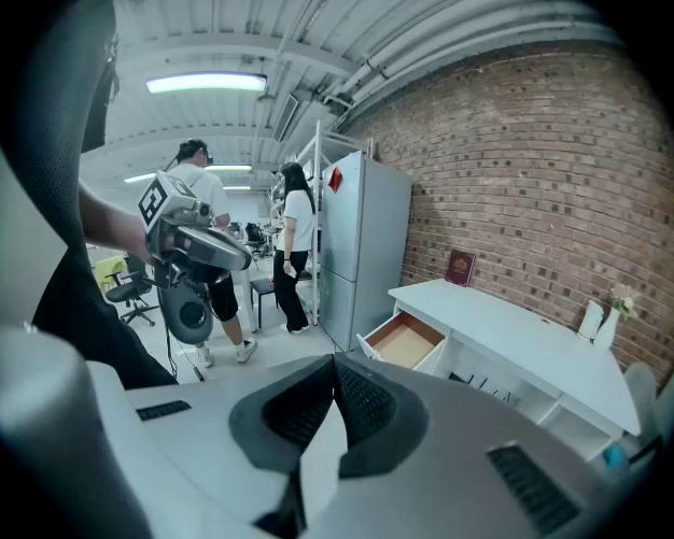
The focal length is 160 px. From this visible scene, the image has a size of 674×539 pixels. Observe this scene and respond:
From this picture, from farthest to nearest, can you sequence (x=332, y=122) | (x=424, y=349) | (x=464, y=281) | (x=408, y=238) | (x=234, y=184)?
1. (x=234, y=184)
2. (x=332, y=122)
3. (x=408, y=238)
4. (x=464, y=281)
5. (x=424, y=349)

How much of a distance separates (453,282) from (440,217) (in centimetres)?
47.7

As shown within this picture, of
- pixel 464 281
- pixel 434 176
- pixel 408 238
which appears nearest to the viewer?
pixel 464 281

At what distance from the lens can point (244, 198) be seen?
13.148ft

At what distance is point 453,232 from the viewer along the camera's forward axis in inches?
38.96

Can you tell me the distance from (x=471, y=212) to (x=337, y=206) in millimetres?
921

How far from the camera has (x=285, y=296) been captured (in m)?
1.334

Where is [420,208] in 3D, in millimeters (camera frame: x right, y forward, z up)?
(675, 1194, 499)

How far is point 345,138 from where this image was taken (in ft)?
4.403

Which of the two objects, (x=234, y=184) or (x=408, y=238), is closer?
(x=408, y=238)

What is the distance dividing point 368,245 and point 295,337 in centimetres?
107.5

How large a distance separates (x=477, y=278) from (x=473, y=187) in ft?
1.940

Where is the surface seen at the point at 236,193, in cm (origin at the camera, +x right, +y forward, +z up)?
(-280.1, 388.7, 215.5)

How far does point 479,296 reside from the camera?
2.571ft

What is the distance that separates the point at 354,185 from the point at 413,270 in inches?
33.26

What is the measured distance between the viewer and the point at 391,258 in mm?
1248

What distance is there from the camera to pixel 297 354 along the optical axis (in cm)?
125.0

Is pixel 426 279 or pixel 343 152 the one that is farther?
pixel 343 152

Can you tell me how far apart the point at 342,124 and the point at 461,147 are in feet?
5.919

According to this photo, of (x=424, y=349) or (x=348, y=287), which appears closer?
(x=424, y=349)

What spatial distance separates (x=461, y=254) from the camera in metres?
0.922

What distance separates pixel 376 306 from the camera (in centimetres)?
131.2

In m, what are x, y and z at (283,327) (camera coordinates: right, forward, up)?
(-0.540, 1.545, -0.588)
